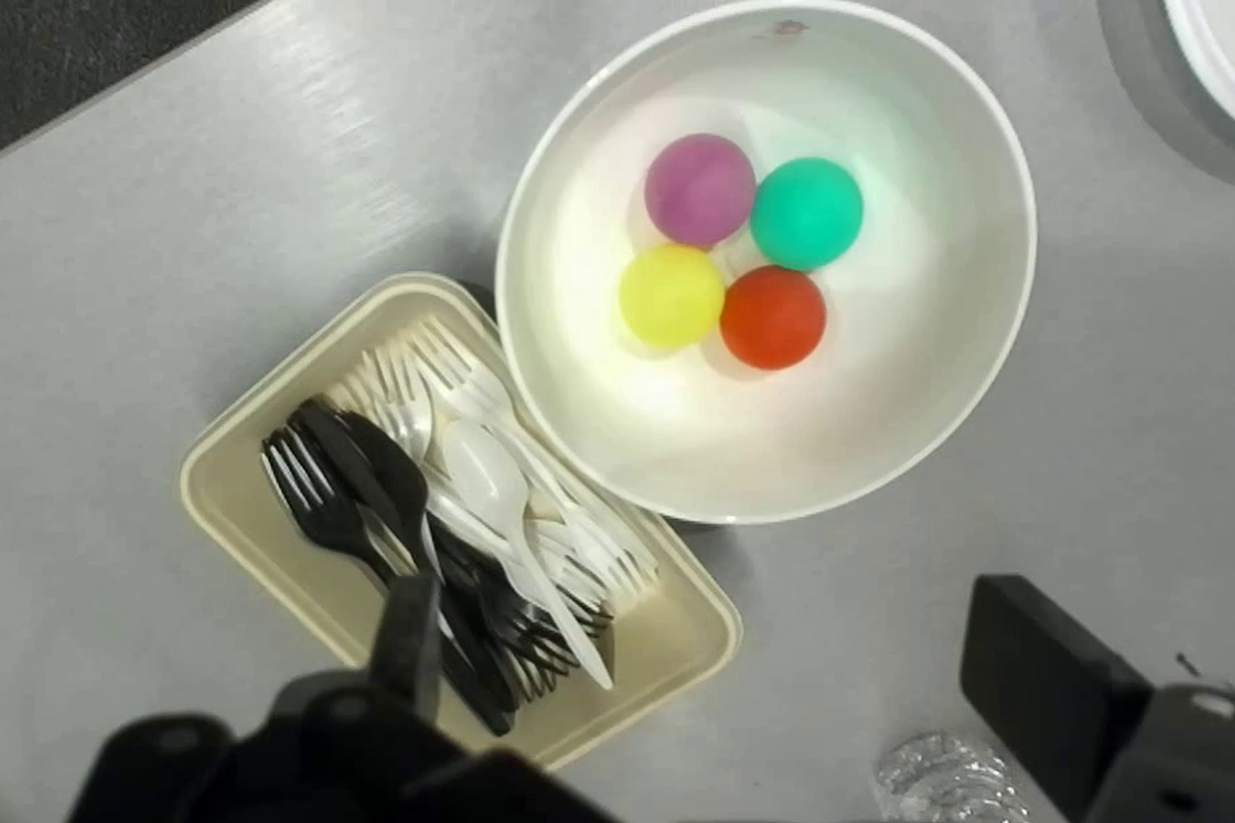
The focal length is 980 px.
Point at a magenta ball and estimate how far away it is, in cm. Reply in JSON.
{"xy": [702, 191], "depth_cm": 34.4}
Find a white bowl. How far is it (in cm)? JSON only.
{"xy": [984, 268], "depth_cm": 33.6}
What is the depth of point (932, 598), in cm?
45.3
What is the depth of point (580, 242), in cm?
37.4
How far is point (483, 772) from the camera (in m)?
0.096
